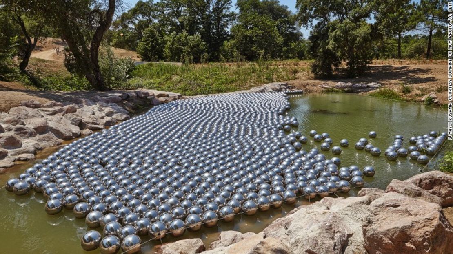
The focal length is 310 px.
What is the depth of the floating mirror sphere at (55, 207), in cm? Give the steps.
Endpoints: (44, 206), (63, 206)
Real size ≈ 30.8 cm
Size in pixels = 63 - 44 = 19 px
Depth = focal length · real size / size in pixels = 310 · 30.8 / 19 = 502.5 cm
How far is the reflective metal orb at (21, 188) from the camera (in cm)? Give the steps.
Endpoints: (12, 188), (30, 188)
Real size ≈ 33.8 cm
Size in pixels = 30 - 12 = 18 px
Depth = focal length · real size / size in pixels = 310 · 33.8 / 18 = 582.1 cm
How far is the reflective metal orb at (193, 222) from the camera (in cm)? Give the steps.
Endpoints: (193, 213), (193, 231)
Real size ≈ 26.5 cm
Size in pixels = 231 - 213 = 18 px
Depth = focal length · real size / size in pixels = 310 · 26.5 / 18 = 456.4 cm
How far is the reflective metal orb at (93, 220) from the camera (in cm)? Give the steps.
Endpoints: (85, 218), (101, 218)
Real size ≈ 25.4 cm
Size in pixels = 101 - 85 = 16 px
Depth = focal length · real size / size in pixels = 310 · 25.4 / 16 = 492.1 cm
